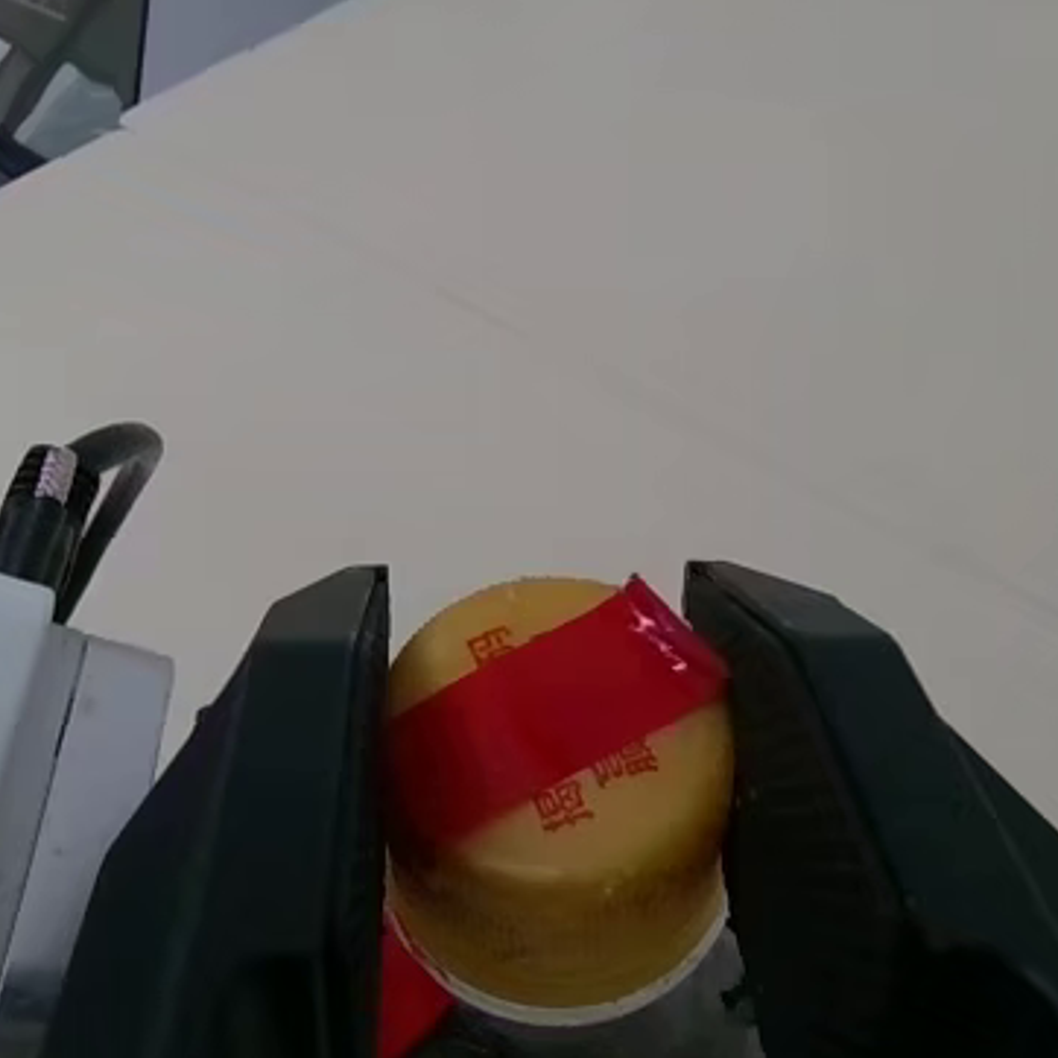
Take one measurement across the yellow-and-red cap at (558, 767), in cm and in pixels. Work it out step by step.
Real size: about 3.2 cm
Edge pixels: (558, 580), (558, 1006)
Size in the image = 1006 - 580 = 426 px
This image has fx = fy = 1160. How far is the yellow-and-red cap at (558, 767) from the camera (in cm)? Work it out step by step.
Depth = focal length * real size / size in the image = 1160 * 3.2 / 426 = 8.7 cm
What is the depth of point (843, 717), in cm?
7.2
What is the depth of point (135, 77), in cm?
92.3
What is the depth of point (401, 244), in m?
0.536
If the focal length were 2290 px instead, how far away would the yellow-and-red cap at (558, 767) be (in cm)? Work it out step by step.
Depth = focal length * real size / size in the image = 2290 * 3.2 / 426 = 17.2 cm
